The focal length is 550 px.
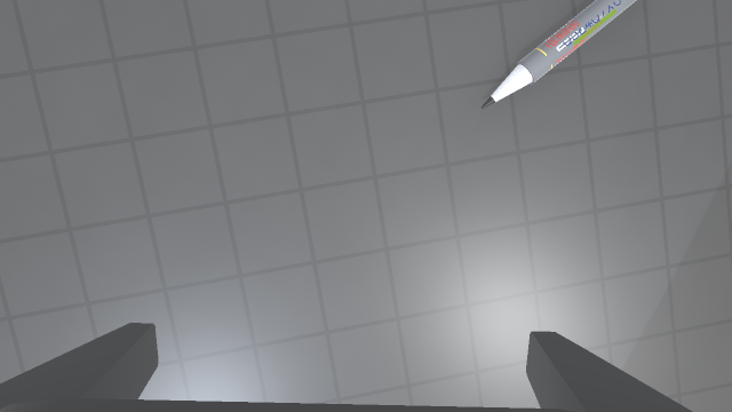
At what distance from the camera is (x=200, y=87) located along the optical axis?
1.044ft

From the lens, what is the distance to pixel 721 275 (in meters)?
0.37

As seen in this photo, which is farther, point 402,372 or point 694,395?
point 694,395

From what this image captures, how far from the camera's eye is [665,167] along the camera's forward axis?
0.35 meters

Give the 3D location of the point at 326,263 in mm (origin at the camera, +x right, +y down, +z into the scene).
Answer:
(-24, 36, 338)

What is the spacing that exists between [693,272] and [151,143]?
1.168 ft

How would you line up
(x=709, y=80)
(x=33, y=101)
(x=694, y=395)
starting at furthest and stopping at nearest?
(x=694, y=395) → (x=709, y=80) → (x=33, y=101)

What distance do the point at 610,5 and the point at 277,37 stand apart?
0.20 metres

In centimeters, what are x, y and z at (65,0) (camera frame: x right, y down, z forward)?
(-16.8, -11.5, 30.5)

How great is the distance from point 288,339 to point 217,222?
0.09 meters

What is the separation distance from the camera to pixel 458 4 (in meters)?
0.33

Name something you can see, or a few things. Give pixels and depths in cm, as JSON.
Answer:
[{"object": "marker", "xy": [559, 46], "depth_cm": 32.0}]

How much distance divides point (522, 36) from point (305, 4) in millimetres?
132

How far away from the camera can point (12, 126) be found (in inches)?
12.23

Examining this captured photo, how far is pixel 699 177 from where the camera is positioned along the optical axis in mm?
356

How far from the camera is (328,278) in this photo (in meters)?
0.34

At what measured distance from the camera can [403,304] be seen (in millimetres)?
346

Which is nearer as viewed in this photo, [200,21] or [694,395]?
[200,21]
